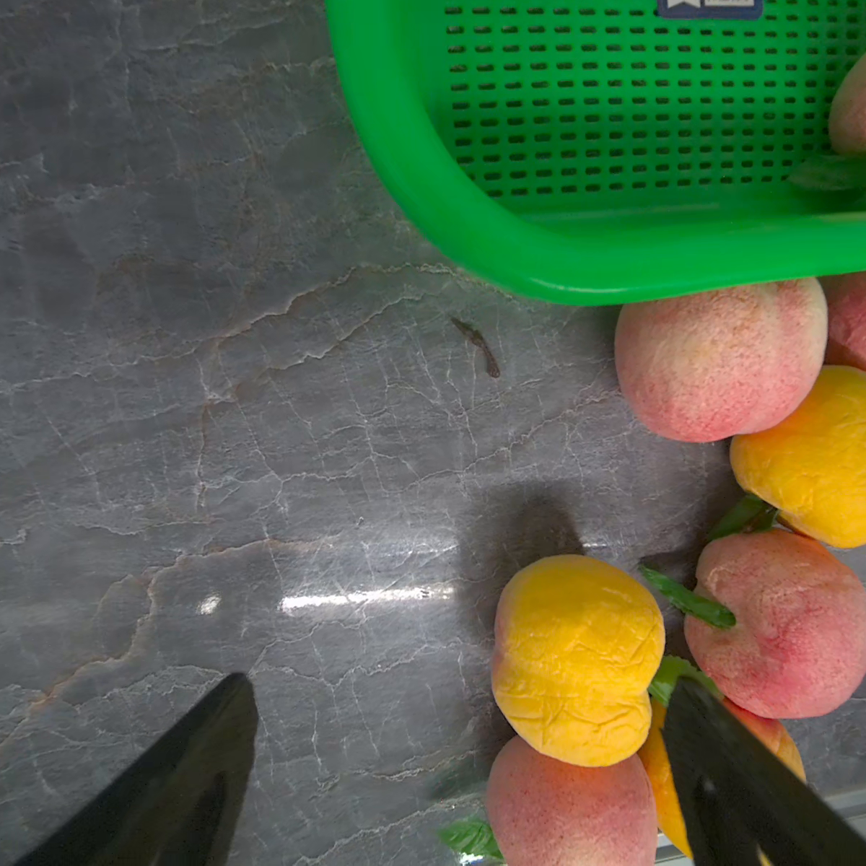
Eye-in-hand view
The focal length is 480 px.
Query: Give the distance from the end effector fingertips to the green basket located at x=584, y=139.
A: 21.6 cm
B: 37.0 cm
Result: A: 21.6 cm
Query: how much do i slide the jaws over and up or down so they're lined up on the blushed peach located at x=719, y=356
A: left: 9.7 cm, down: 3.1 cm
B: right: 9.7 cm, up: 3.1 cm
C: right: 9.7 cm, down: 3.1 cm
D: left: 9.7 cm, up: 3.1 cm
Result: B: right: 9.7 cm, up: 3.1 cm
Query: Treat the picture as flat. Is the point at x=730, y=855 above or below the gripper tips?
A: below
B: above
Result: A: below
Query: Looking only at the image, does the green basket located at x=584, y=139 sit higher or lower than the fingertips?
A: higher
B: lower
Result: A: higher
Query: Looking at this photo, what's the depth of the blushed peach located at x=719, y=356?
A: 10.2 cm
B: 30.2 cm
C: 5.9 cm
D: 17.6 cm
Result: D: 17.6 cm
